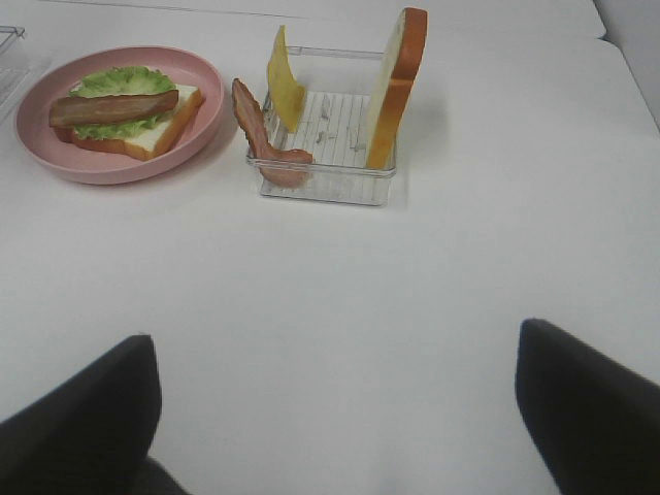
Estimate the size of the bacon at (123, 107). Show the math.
Real span ≈ 12.2 cm
Opposite edges: (50, 113), (175, 103)
Apparent span = sqrt((175 - 50)^2 + (113 - 103)^2) = 125 px
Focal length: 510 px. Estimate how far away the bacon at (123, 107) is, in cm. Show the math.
Distance from the camera = focal length * real span / apparent span = 510 * 12.2 / 125 = 49.8 cm
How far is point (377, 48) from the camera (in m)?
0.650
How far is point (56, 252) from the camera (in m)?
0.441
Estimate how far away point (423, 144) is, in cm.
53.4
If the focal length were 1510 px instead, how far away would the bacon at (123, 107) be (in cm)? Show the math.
Distance from the camera = focal length * real span / apparent span = 1510 * 12.2 / 125 = 147.4 cm
